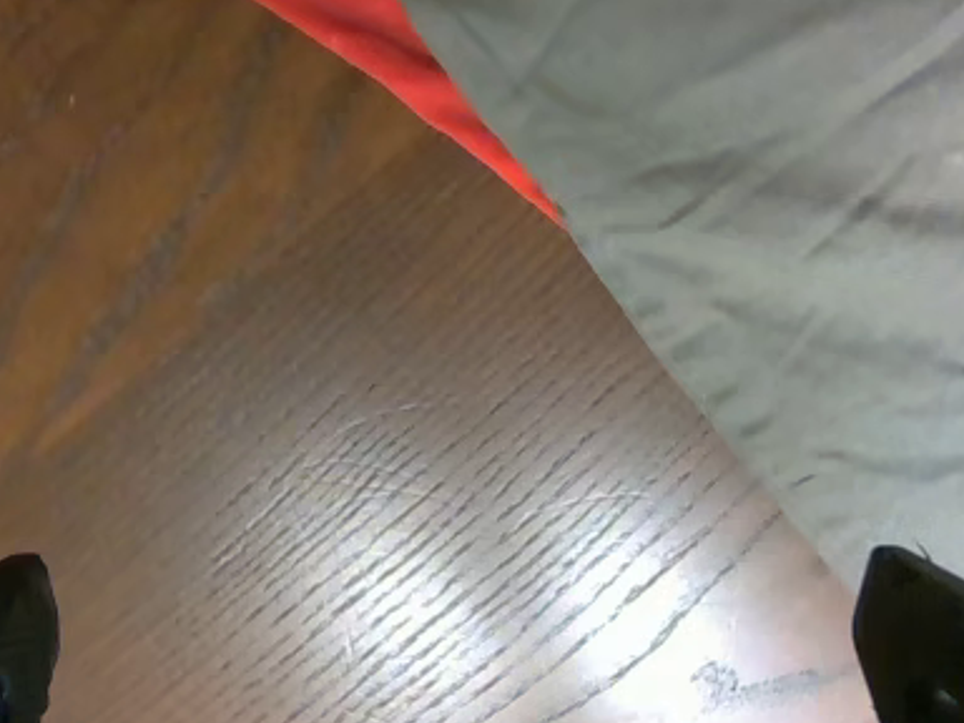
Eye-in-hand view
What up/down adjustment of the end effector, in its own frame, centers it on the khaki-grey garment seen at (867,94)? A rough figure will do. Up 4 cm
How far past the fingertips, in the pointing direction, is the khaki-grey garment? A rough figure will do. 13 cm
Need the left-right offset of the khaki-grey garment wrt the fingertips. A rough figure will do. Right 10 cm
